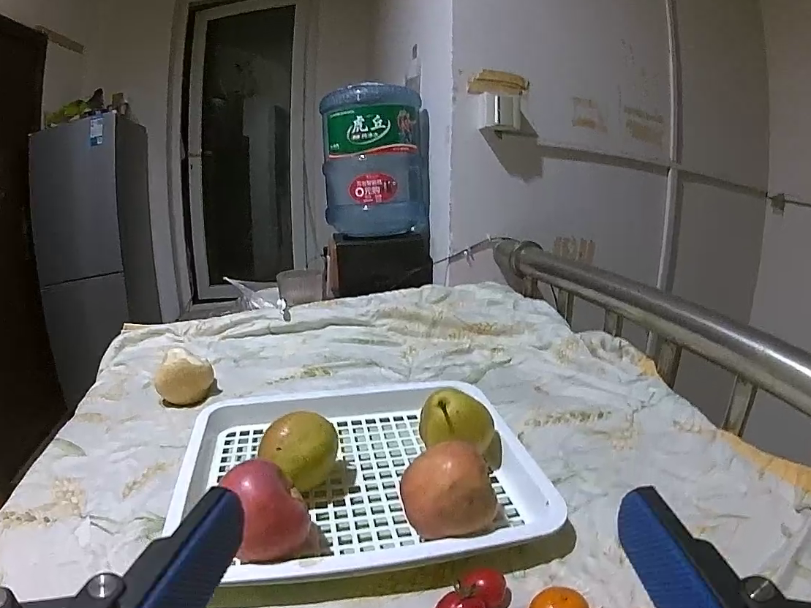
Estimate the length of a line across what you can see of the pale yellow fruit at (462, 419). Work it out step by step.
Actual span ≈ 6.8 cm
Edge pixels: (420, 415), (494, 423)
Apparent span = √((494 − 420)² + (423 − 415)²) = 74 px
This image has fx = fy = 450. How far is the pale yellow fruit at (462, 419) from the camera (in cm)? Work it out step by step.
Distance = focal length × actual span ÷ apparent span = 450 × 6.8 ÷ 74 = 41.4 cm
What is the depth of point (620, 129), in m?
0.984
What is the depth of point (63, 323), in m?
1.618
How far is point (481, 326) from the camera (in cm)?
74.6
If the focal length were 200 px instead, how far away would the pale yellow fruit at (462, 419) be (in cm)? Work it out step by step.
Distance = focal length × actual span ÷ apparent span = 200 × 6.8 ÷ 74 = 18.4 cm
